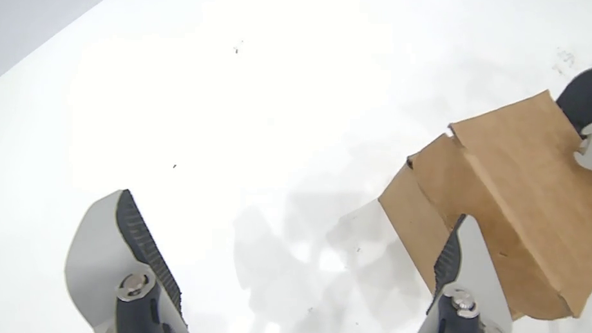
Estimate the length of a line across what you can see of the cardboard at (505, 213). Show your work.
True size ≈ 8.3 cm
Opposite edges: (452, 135), (575, 316)
Size in pixels = √((575 - 452)² + (316 - 135)²) = 219 px
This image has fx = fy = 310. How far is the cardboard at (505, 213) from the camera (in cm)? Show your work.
Depth = focal length × true size / size in pixels = 310 × 8.3 / 219 = 11.7 cm
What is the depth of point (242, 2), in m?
0.27
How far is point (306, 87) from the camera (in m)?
0.25
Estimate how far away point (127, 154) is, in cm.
24.8
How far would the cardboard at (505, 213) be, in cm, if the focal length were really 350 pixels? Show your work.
Depth = focal length × true size / size in pixels = 350 × 8.3 / 219 = 13.3 cm
